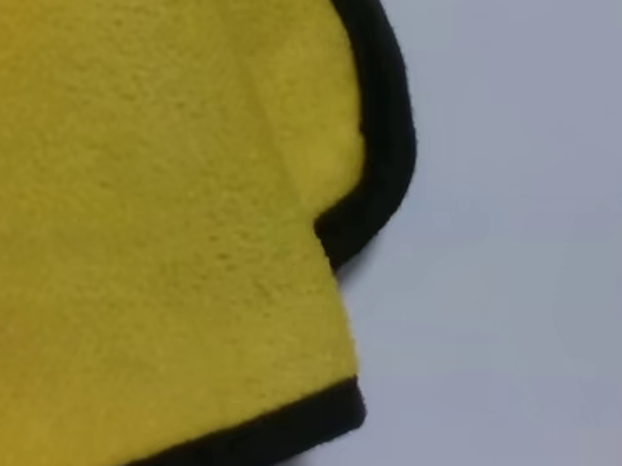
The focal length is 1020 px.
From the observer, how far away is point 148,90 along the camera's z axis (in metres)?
0.168

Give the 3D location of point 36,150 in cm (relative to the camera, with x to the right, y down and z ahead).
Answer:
(-4.4, -1.3, 16.3)

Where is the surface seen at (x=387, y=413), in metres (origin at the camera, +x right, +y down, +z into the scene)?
(0.016, 0.038, 0.217)

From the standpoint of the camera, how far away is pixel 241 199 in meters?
0.173

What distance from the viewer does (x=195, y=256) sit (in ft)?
0.556

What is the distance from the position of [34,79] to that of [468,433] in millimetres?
122

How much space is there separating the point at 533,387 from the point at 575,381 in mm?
13

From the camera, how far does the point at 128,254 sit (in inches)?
6.54

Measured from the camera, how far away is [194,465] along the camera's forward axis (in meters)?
0.165

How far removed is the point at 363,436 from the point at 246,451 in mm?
50

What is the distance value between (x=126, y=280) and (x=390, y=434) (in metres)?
0.077

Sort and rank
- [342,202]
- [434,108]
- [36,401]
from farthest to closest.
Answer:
[434,108] → [342,202] → [36,401]

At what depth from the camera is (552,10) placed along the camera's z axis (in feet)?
0.835

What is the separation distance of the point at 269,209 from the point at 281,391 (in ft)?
0.100

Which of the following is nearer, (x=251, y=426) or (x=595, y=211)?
(x=251, y=426)

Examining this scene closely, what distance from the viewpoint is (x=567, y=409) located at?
0.794 ft

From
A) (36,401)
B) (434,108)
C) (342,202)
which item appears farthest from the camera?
(434,108)

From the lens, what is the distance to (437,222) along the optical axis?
0.229m

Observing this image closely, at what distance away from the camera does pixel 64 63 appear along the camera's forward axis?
16.4 centimetres

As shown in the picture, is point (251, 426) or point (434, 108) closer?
point (251, 426)

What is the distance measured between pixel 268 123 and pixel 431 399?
0.078m

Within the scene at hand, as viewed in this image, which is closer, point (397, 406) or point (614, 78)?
point (397, 406)

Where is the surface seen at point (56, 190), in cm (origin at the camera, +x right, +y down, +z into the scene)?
(-4.1, -0.7, 16.3)
